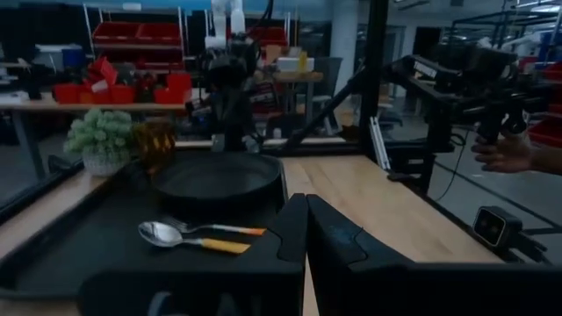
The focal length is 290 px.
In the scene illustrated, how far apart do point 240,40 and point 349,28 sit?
4.64 m

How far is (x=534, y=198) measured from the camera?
6.730 ft

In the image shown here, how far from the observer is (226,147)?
75.6 cm

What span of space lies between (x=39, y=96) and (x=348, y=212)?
3022 millimetres

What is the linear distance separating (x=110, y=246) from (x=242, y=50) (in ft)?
1.43

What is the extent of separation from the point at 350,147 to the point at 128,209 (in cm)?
57.6

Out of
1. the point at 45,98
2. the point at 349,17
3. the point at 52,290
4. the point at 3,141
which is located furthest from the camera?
the point at 349,17

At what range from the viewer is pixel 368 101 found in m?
0.78

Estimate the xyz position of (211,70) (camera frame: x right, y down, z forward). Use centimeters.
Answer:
(-14.8, -18.5, 58.4)

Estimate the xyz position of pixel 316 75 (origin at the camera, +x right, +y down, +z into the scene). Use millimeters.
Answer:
(270, -685, 2297)

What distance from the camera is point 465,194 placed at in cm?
213.7

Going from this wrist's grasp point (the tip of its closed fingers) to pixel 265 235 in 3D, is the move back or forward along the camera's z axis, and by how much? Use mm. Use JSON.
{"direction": "back", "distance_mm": 39}

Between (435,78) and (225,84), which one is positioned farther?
(435,78)

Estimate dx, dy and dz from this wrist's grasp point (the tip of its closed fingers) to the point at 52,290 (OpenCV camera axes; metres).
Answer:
(-0.281, 0.134, 0.220)

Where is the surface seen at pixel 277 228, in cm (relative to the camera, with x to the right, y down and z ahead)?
(-0.1, 1.8, 7.5)

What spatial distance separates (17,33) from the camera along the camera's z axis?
12.917ft

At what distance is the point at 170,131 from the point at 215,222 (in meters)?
0.34

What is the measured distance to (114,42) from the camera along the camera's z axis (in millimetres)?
4022

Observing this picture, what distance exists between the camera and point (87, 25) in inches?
161.85

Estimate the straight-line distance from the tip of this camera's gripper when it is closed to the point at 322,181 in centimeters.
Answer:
53.6

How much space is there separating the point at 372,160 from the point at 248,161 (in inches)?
13.30

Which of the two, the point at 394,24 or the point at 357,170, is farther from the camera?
the point at 394,24

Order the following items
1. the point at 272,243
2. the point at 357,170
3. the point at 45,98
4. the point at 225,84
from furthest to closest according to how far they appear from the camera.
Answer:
the point at 45,98 → the point at 357,170 → the point at 225,84 → the point at 272,243

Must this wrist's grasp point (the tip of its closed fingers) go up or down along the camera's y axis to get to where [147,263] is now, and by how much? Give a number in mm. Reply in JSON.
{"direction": "down", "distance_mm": 122}

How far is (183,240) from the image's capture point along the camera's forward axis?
418 mm

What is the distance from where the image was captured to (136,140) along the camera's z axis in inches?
25.70

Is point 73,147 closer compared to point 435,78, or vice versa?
point 73,147
